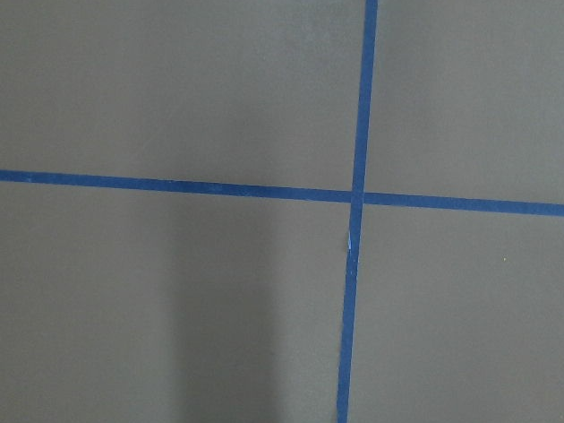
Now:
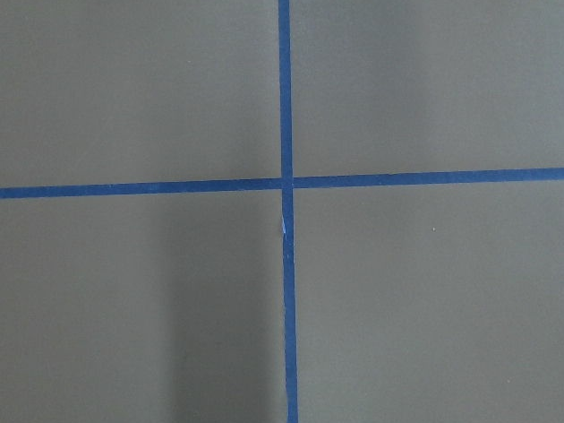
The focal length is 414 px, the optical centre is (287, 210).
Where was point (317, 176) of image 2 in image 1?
[389, 193]
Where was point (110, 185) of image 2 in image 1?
[170, 182]
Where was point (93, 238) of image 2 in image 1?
[148, 235]
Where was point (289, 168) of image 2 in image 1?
[361, 181]
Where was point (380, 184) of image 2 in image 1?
[455, 207]
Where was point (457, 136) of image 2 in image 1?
[538, 166]
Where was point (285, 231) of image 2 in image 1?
[350, 247]
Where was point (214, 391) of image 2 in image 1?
[263, 401]
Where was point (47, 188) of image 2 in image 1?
[102, 178]
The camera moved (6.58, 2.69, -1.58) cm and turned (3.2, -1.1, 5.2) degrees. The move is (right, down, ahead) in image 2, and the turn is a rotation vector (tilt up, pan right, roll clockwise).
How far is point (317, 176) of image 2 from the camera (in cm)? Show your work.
In image 1: (389, 193)
Lens distortion: small
With the camera's turn undone = (389, 193) rotated by (-3.2, 1.1, -5.2) degrees = (396, 207)
Parallax in x = 396 − 317 = 79 px
Pixels from centre = 396 − 287 = 109 px
Depth = (focal length × move right − pixels from centre × move ahead) ÷ parallax = (414 × 6.58 − 109 × (-1.58)) ÷ 79 = (2724.12 − (-172.22)) ÷ 79 = 2896.34 ÷ 79 = 36.7 cm
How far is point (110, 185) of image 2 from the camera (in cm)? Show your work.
In image 1: (170, 182)
Lens distortion: small
With the camera's turn undone = (170, 182) rotated by (-3.2, 1.1, -5.2) degrees = (178, 215)
Parallax in x = 178 − 110 = 68 px
Pixels from centre = 178 − 287 = -109 px
Depth = (focal length × move right − pixels from centre × move ahead) ÷ parallax = (414 × 6.58 − (-109) × (-1.58)) ÷ 68 = (2724.12 − 172.22) ÷ 68 = 2551.9 ÷ 68 = 37.5 cm
